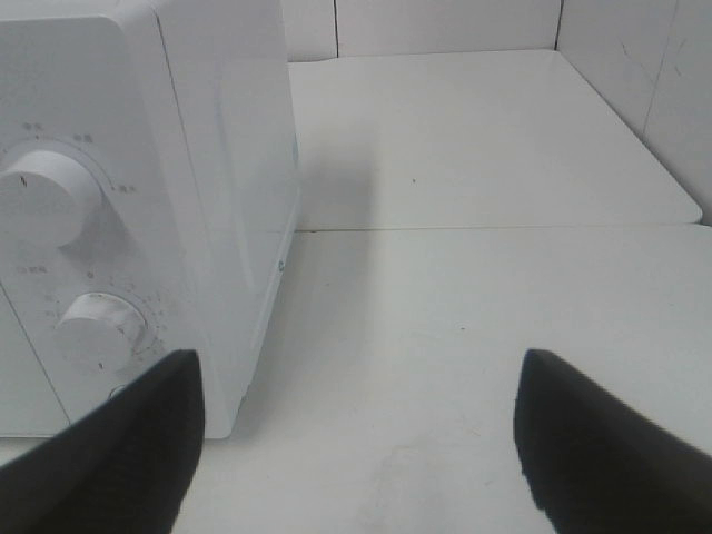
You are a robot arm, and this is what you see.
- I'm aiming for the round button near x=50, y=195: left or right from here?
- Left.
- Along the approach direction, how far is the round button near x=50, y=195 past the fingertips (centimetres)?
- 11.3 centimetres.
